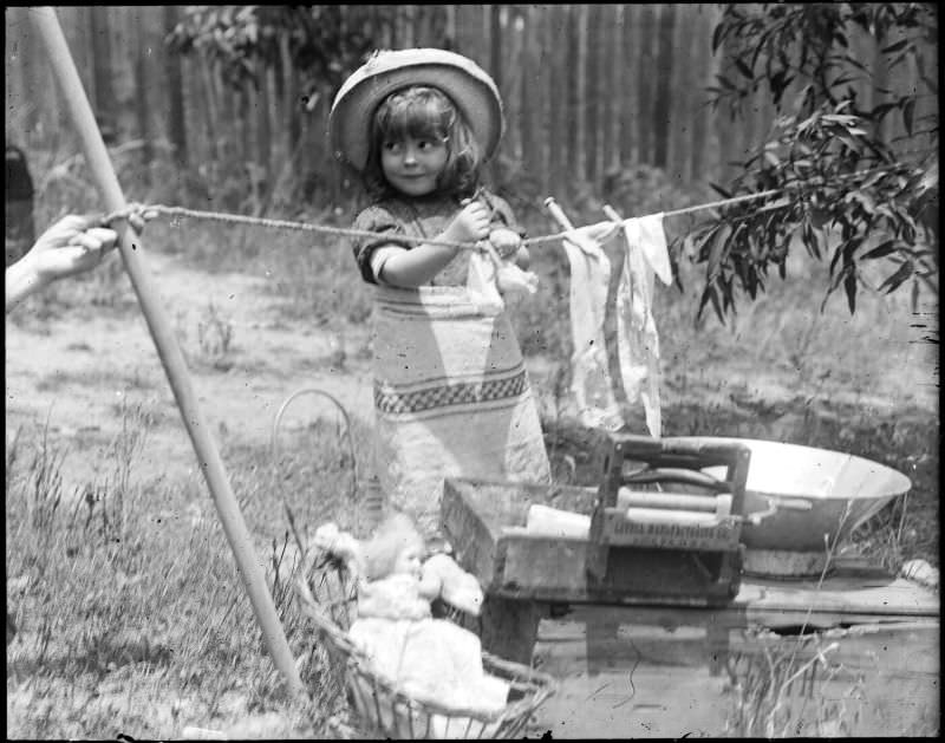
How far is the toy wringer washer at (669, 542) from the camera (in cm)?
211.3
